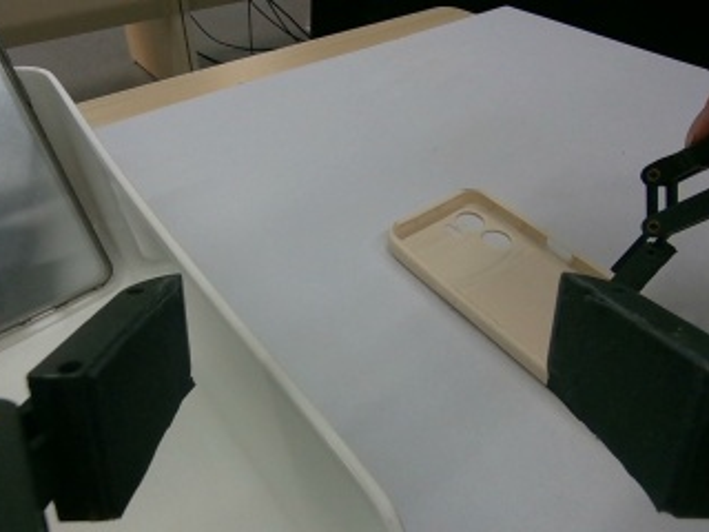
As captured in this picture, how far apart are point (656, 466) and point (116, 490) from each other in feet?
0.257

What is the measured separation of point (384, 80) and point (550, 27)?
254 mm

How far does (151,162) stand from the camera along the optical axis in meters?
0.338

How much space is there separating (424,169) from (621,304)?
0.925 feet

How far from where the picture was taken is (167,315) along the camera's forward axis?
3.46 inches

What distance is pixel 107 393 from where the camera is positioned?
6.5 centimetres

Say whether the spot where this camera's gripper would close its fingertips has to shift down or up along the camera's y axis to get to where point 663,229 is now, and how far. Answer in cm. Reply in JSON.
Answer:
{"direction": "up", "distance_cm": 2.3}

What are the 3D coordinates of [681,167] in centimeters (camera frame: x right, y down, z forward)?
(13.6, -4.1, 20.6)

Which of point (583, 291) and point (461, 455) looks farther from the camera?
point (461, 455)

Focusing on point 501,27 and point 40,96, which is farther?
point 501,27

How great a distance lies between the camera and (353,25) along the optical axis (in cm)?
152.2

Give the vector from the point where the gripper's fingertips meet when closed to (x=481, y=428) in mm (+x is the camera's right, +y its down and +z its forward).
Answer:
(50, 62, 95)

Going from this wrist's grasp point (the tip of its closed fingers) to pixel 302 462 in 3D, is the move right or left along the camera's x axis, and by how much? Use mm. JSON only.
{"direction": "left", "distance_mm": 18}

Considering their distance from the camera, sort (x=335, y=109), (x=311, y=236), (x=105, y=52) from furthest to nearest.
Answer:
(x=105, y=52) > (x=335, y=109) > (x=311, y=236)

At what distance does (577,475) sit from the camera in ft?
0.647

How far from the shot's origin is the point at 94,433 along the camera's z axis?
0.063 meters

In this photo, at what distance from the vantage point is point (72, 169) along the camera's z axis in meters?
0.237

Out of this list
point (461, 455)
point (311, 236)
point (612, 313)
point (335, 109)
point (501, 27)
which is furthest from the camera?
point (501, 27)

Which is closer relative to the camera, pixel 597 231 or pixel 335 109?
pixel 597 231

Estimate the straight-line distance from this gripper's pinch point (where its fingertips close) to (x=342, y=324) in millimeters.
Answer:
132

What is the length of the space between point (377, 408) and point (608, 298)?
0.145 metres

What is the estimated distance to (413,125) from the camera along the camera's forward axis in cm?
39.7

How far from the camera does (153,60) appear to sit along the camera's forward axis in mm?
1849

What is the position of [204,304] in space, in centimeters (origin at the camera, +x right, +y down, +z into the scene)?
(-4.4, 1.1, 13.8)

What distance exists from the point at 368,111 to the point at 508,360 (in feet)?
0.840

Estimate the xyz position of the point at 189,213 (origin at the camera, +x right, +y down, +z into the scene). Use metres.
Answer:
(-0.105, -0.033, 0.300)

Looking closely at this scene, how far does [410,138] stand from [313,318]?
0.197 m
